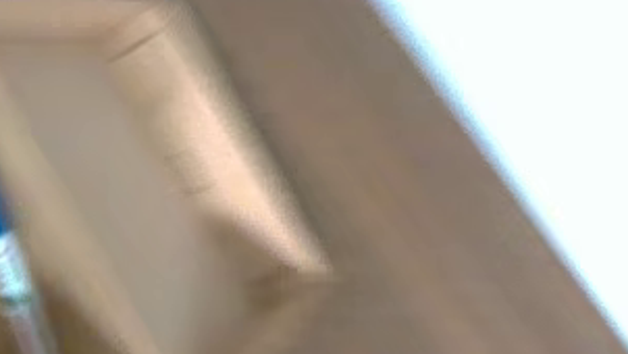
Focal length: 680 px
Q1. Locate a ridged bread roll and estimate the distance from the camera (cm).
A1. This photo doesn't show any ridged bread roll.

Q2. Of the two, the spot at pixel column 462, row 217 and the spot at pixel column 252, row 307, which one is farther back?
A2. the spot at pixel column 462, row 217

